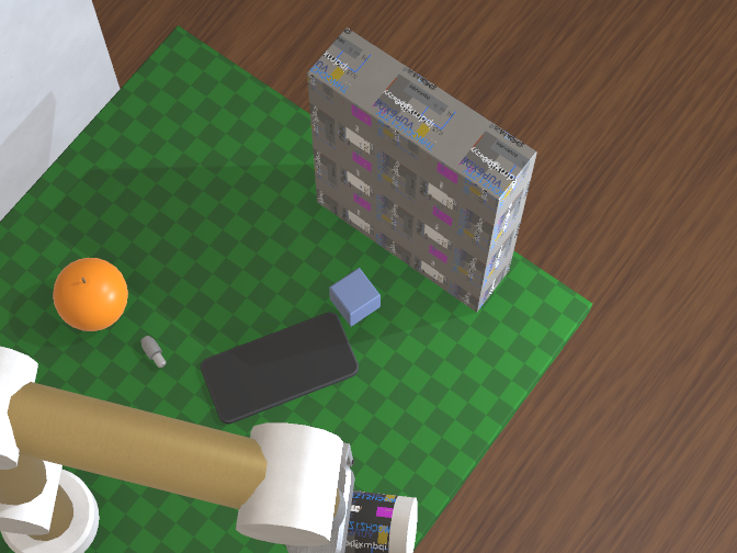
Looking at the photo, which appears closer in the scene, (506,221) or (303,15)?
(506,221)

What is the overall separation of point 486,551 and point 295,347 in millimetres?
882

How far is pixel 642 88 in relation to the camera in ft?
8.497

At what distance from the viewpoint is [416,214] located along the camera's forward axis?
144.1 cm

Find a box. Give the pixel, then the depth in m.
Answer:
[416, 168], 1.351 m

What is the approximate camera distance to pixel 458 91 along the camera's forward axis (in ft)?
8.489

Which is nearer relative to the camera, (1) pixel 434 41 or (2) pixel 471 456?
(2) pixel 471 456

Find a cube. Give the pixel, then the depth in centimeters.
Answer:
(354, 296), 151.9 centimeters

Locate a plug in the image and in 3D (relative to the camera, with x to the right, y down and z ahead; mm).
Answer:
[152, 350], at (-217, 75, 1521)

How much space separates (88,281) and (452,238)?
364 millimetres

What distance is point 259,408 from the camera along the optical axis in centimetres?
150.6

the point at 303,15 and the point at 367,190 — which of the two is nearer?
the point at 367,190

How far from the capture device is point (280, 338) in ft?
5.030

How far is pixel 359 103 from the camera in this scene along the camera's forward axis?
1324mm

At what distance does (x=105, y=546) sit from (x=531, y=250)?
118.3 centimetres

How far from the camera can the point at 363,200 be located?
1.502 m

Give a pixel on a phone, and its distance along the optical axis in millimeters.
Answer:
(279, 368), 1522 millimeters

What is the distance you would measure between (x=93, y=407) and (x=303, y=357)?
1.501 ft

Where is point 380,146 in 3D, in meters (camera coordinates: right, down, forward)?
(0.010, -0.118, 1.364)

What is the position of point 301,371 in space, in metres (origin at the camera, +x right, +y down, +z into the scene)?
(-0.068, 0.096, 1.521)

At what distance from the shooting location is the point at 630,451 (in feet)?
7.733
